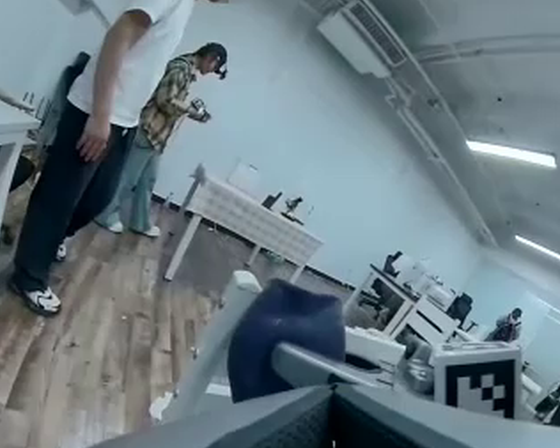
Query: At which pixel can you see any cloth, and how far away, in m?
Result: (287, 339), 0.20 meters
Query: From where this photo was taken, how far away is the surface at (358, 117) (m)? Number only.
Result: 3.65
